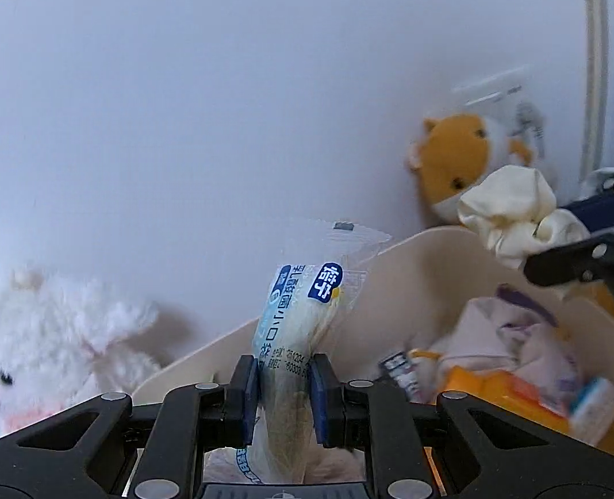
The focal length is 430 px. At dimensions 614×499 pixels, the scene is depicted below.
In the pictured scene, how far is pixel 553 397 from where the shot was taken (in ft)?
0.726

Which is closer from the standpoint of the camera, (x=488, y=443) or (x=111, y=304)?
(x=488, y=443)

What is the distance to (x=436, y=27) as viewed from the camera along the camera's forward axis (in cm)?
40.2

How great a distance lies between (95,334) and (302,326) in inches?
7.07

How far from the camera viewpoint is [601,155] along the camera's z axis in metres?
0.697

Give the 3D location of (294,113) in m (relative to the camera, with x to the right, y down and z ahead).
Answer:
(-0.010, -0.118, 0.360)

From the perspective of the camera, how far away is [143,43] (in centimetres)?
27.0

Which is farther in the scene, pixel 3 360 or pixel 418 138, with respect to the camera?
pixel 418 138

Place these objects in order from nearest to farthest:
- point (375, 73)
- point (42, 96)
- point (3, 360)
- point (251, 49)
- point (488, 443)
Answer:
point (488, 443) < point (3, 360) < point (42, 96) < point (251, 49) < point (375, 73)

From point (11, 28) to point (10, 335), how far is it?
206 mm

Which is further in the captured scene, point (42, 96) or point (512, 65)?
point (512, 65)

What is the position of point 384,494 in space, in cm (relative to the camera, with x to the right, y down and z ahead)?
(1.3, 3.8, 5.9)

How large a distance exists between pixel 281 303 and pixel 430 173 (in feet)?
1.126

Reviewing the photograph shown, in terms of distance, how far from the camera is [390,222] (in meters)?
0.477

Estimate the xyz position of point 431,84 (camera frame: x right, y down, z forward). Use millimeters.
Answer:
(136, -180, 429)

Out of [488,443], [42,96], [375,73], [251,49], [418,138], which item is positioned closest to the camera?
[488,443]

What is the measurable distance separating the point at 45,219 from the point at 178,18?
7.13 inches

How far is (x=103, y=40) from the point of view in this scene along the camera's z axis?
0.253 m

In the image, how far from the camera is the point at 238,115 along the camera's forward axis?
1.096 feet

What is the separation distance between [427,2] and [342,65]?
13.2 cm

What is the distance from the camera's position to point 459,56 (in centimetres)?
43.5

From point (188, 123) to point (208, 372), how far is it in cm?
18.8

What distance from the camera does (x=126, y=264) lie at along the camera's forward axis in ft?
1.091
